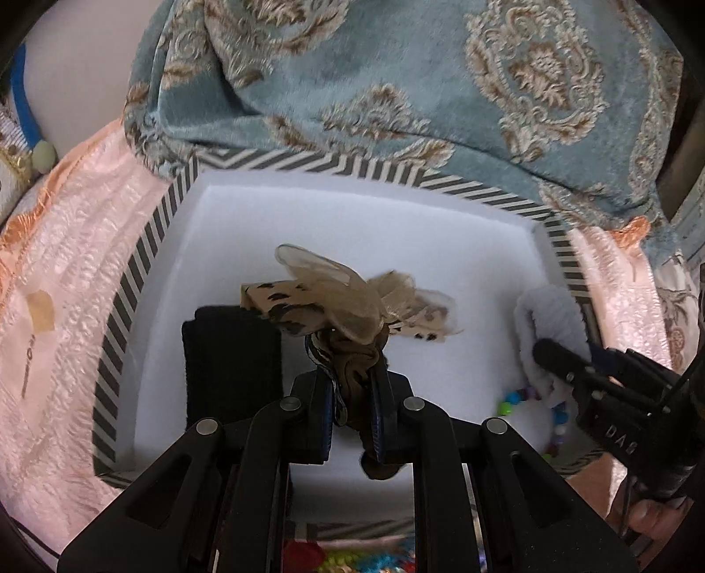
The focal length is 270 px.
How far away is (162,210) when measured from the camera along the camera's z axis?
14.5cm

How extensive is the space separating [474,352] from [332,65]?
28.7 centimetres

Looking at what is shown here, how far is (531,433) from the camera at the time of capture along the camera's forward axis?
0.136 m

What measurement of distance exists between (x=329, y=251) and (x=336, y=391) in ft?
0.350

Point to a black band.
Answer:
(234, 353)

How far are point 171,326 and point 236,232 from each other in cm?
8.0

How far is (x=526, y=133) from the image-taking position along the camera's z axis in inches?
8.89

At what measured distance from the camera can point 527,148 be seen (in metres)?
0.236

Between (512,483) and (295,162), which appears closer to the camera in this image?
(512,483)

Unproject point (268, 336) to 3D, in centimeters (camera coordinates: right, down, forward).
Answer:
(-3.7, 2.2, 11.9)

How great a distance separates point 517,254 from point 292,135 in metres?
0.243

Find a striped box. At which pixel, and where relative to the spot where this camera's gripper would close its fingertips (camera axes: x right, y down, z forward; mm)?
[146, 247], offset (-124, -60, 1)

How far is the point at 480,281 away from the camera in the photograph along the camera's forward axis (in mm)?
190

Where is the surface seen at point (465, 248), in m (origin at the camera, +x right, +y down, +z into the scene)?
(0.093, -0.032, 0.203)

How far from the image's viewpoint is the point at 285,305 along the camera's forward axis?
9.3 cm

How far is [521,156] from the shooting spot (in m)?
0.243

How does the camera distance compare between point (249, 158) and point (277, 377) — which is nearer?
point (277, 377)

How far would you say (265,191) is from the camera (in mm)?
200

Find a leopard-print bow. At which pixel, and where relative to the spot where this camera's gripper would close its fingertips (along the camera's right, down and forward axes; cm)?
[335,304], offset (-0.5, -2.9, -3.4)

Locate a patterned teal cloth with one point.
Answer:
(397,79)

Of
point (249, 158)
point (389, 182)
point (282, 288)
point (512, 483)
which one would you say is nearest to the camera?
point (512, 483)
